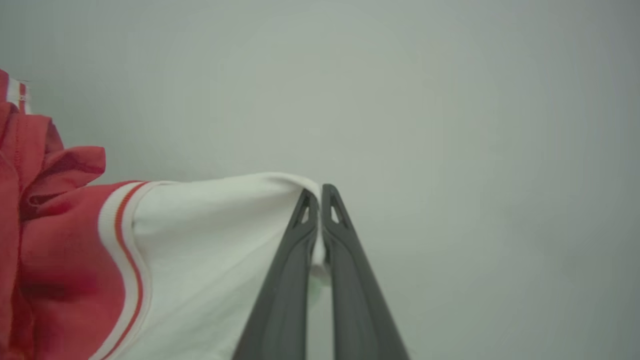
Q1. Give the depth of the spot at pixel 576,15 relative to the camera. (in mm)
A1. ~280 mm

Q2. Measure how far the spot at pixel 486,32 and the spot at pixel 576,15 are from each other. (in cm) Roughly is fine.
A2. ~11 cm

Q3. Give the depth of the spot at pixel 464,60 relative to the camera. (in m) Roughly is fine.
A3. ~0.31 m

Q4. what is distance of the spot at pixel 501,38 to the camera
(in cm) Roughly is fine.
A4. ~30 cm

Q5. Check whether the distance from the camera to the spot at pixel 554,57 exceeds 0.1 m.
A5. Yes

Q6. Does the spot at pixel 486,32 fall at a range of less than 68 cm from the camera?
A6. Yes

